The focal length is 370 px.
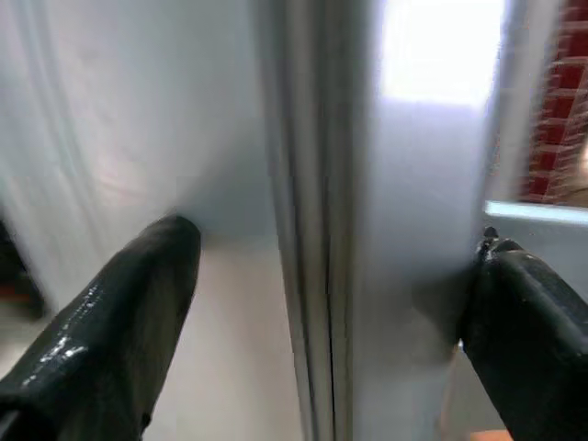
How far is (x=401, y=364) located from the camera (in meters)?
0.090

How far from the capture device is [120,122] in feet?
0.296

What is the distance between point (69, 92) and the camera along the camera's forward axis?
0.299 ft

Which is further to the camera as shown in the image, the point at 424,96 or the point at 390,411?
the point at 390,411

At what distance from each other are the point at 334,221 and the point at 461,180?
2.6 centimetres

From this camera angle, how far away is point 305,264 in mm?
89

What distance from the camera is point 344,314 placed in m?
0.088

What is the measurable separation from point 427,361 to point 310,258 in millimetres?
39

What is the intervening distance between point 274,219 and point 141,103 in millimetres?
41

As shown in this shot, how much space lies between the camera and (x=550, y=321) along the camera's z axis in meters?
0.060

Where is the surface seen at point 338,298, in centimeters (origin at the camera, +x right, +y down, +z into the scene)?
(1.0, 1.9, 8.8)

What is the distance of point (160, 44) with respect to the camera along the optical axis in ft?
0.254

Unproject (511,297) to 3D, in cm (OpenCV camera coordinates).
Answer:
(4.0, 1.5, 6.8)

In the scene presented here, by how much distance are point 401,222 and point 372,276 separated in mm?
13

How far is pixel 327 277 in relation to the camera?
0.088 meters

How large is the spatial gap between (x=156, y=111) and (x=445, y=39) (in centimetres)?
6.2

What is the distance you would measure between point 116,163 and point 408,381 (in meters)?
0.094

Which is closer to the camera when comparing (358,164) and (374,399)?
(358,164)

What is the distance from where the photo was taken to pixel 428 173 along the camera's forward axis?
0.070 meters

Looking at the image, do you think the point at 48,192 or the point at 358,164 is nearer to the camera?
the point at 358,164

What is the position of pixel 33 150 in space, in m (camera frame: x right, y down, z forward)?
(-0.077, -0.020, 0.109)
